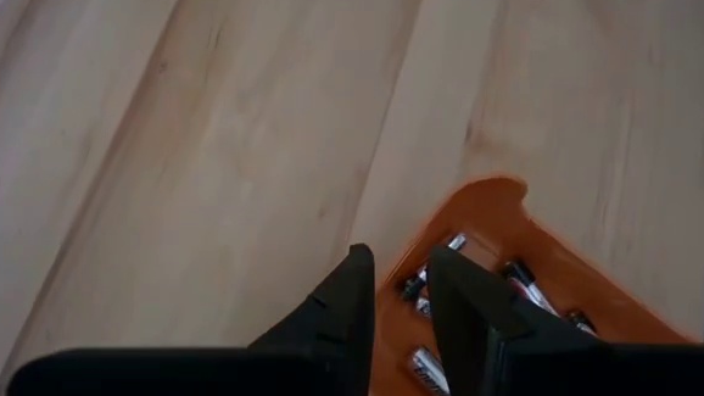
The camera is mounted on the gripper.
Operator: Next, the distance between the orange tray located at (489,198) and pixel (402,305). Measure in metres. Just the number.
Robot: 0.068
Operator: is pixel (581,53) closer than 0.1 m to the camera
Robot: No.
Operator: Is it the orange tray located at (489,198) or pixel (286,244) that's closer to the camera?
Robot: orange tray located at (489,198)
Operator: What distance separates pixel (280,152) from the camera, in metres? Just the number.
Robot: 0.215
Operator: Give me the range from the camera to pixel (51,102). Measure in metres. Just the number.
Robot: 0.215
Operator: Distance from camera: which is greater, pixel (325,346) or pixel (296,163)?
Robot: pixel (296,163)
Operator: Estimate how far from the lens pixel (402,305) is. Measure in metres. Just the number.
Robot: 0.196
